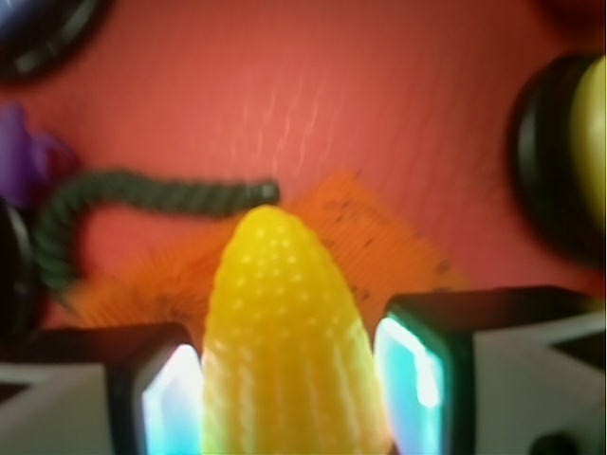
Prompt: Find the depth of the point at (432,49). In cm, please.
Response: It's about 11.7 centimetres away.

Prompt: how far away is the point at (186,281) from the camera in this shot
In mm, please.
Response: Looks like 107 millimetres.

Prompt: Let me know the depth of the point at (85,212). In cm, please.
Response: Maybe 11.7 centimetres.

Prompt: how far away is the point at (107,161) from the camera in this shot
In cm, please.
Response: Looks like 11.8 centimetres.

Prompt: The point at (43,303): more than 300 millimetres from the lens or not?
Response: nope

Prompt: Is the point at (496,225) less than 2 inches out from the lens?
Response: nope

